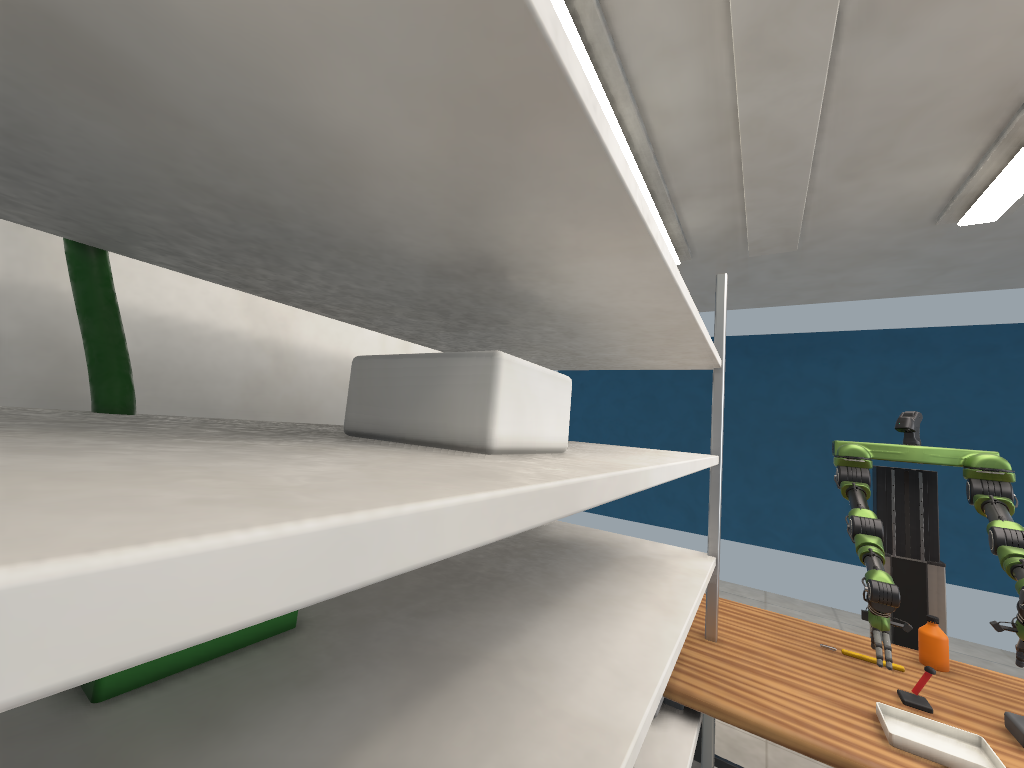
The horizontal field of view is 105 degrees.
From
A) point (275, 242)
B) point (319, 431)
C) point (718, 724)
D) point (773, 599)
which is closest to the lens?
point (275, 242)

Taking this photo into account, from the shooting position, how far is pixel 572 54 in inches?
14.44

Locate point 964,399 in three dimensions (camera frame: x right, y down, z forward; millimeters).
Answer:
(6354, 218, 5588)

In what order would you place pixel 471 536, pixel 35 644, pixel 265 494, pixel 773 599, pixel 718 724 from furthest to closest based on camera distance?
1. pixel 773 599
2. pixel 718 724
3. pixel 471 536
4. pixel 265 494
5. pixel 35 644

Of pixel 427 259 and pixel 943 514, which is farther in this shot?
pixel 943 514

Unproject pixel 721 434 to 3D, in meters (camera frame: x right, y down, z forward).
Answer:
(0.860, 0.207, 1.633)

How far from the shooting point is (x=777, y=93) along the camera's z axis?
162.0 cm

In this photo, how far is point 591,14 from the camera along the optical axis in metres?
1.396

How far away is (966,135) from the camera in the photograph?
1.808m

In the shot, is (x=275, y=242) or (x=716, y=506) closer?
(x=275, y=242)

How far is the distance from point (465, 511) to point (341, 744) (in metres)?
0.543

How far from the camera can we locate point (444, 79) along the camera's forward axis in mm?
376

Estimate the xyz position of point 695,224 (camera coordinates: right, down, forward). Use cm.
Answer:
(126.2, -109.7, 273.6)

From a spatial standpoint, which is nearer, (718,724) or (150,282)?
(150,282)

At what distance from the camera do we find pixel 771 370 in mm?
6852

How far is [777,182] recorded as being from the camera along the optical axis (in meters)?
2.160

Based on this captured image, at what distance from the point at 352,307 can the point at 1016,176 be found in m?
3.108

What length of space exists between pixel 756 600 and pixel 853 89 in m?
4.553

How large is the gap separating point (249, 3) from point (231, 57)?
0.237 ft

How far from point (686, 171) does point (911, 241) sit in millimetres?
1844

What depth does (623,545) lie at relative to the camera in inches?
64.61

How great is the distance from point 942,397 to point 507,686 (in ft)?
26.142

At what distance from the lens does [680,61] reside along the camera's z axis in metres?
1.572
